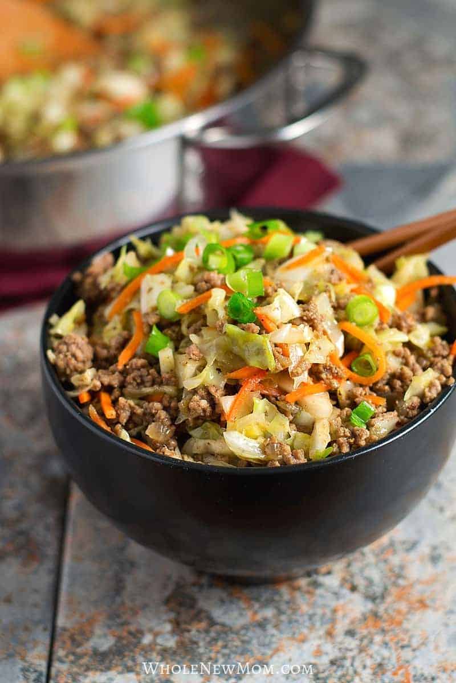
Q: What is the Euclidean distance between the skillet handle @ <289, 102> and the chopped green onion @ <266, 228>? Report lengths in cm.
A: approx. 21.5cm
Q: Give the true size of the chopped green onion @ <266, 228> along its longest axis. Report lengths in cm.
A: approx. 1.5cm
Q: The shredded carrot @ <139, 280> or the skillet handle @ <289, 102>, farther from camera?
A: the skillet handle
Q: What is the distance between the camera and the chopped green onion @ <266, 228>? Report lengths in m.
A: approx. 0.505m
